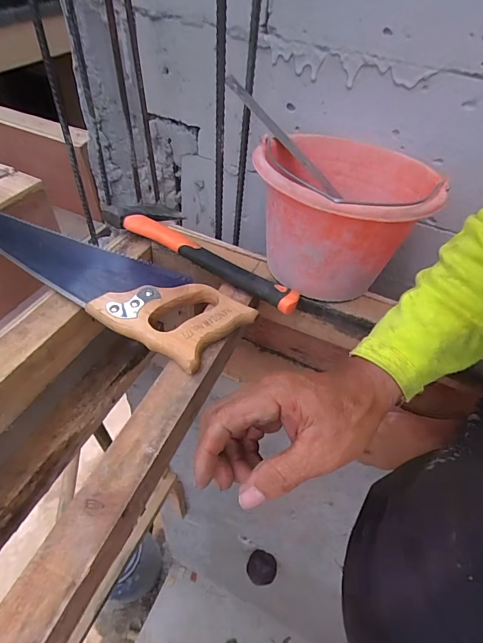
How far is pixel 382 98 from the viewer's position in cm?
52.7

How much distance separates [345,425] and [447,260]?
16.6cm

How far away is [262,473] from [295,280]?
33.0 centimetres

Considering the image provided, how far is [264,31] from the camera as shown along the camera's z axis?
0.537 metres

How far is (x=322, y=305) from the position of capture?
0.535 meters

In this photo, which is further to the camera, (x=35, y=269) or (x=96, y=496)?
(x=35, y=269)

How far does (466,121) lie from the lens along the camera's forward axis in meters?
0.510

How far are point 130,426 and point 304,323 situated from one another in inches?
11.63

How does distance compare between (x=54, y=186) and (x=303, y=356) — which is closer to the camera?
(x=303, y=356)

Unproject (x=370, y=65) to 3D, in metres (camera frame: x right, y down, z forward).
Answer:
(0.175, -0.348, 0.514)

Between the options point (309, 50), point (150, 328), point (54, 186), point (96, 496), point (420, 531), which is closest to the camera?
point (420, 531)

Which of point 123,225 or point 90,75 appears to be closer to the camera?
point 123,225

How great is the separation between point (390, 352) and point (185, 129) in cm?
59.4

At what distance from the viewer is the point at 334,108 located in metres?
0.563

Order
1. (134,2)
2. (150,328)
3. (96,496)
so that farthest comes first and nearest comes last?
(134,2) → (150,328) → (96,496)

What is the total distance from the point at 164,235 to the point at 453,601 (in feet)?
1.711

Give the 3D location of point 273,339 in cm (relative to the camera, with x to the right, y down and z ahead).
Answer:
(5.9, 3.3, 70.5)

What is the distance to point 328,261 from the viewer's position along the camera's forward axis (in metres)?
0.469

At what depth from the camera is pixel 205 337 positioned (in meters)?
0.446

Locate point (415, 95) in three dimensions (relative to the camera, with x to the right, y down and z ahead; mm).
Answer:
(235, -305, 512)

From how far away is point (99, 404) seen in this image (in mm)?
646

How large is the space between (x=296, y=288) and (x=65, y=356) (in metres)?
0.325

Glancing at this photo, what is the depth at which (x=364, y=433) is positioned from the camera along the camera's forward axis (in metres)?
0.241
